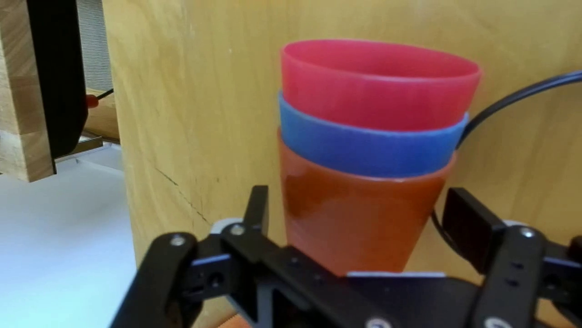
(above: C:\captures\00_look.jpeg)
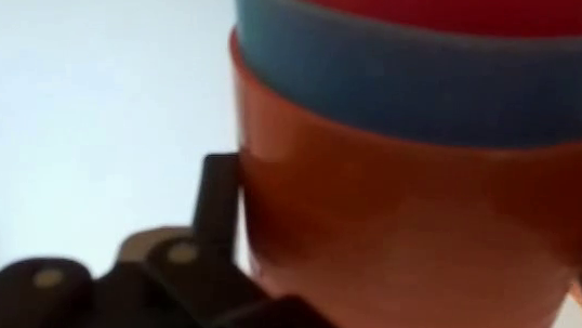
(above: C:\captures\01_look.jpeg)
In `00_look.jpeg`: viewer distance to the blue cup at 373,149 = 11.6 centimetres
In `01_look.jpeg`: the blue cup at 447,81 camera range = 11.0 centimetres
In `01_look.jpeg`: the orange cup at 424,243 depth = 12.7 centimetres
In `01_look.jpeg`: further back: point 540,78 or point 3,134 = point 3,134
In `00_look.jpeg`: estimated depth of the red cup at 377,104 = 10.8 centimetres
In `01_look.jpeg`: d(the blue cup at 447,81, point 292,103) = 2.5 centimetres
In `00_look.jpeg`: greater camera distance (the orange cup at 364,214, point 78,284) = point 78,284
